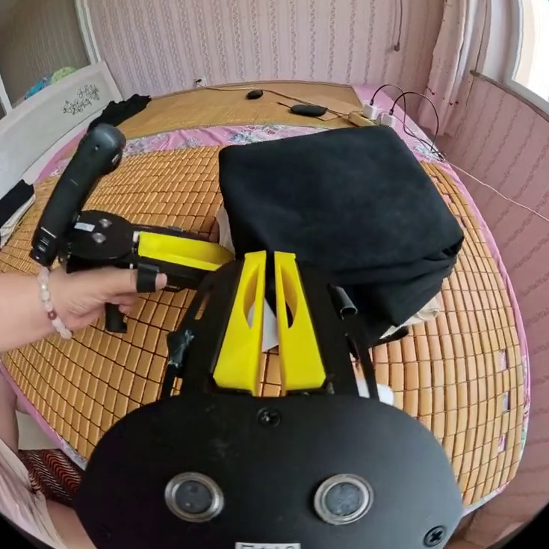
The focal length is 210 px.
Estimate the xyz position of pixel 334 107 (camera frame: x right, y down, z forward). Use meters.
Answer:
(0.280, -0.755, 0.742)

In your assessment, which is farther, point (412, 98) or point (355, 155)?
point (412, 98)

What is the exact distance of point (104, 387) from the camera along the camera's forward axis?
0.812 feet

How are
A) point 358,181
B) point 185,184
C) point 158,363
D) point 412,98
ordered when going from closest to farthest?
1. point 358,181
2. point 158,363
3. point 185,184
4. point 412,98

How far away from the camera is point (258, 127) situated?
63.4cm

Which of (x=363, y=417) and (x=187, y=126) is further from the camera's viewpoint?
(x=187, y=126)

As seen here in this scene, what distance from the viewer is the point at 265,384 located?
255 mm

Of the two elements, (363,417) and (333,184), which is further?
(333,184)

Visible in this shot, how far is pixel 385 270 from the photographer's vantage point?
0.193 m

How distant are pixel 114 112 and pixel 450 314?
77.66 inches

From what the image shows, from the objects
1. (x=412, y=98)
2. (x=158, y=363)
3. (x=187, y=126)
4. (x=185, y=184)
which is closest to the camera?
(x=158, y=363)

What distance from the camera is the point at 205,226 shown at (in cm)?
40.2

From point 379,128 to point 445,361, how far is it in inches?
14.12

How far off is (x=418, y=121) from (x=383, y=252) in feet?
5.417

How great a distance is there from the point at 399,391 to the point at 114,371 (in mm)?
429

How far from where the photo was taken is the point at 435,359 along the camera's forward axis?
25.2 centimetres

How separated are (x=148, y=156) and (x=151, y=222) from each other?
1.262 ft

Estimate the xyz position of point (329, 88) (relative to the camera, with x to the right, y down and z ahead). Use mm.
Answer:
(346, -1130, 942)

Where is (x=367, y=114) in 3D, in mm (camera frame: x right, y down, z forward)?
(353, -586, 593)

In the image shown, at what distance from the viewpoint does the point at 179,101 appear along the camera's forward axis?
0.974m

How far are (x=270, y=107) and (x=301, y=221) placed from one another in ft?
2.825

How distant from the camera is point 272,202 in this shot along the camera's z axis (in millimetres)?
228

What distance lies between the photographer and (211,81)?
1113 millimetres
